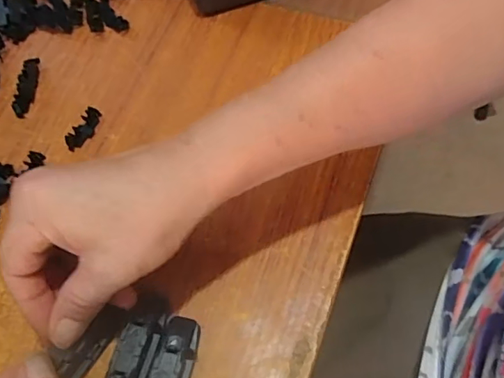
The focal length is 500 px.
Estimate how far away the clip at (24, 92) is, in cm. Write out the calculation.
Edges: (32, 58), (19, 118)
Real size ~ 4.6 cm
Size in the image = sqrt((32 - 19)**2 + (118 - 58)**2) = 61 px
Distance from the camera = focal length * real size / size in the image = 500 * 4.6 / 61 = 37.7 cm
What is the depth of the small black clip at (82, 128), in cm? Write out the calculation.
Edges: (99, 110), (68, 149)
Real size ~ 3.5 cm
Size in the image = sqrt((99 - 68)**2 + (149 - 110)**2) = 50 px
Distance from the camera = focal length * real size / size in the image = 500 * 3.5 / 50 = 35.0 cm
